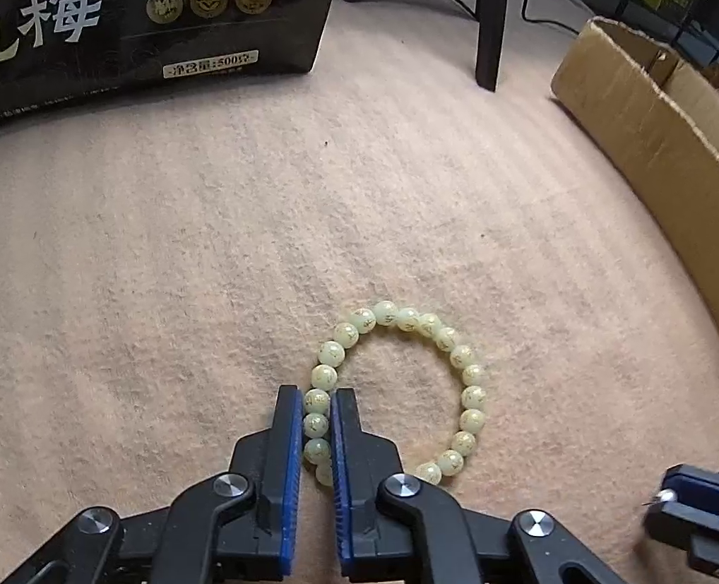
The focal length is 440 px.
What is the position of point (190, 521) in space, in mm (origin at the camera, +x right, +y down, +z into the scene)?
(-29, 41, 66)

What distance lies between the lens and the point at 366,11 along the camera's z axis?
10.54 inches

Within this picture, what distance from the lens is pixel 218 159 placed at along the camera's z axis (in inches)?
6.40

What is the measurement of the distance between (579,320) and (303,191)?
0.12 meters

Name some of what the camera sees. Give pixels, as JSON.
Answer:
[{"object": "pale green bead bracelet", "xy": [441, 339]}]

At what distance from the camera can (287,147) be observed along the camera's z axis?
0.570ft

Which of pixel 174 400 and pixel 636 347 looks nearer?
pixel 174 400

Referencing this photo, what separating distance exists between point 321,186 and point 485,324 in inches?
3.19

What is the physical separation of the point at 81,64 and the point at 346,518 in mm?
203

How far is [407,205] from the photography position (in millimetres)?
171

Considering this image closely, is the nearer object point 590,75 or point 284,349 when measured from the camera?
point 284,349

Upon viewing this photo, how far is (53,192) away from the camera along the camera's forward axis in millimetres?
137

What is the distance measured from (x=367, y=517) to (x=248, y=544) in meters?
0.02

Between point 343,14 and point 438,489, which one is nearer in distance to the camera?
point 438,489

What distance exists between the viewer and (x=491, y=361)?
143 mm

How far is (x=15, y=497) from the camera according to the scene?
85 mm

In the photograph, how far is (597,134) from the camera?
0.766 ft

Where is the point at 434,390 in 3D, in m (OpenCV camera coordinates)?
(0.024, 0.031, 0.134)
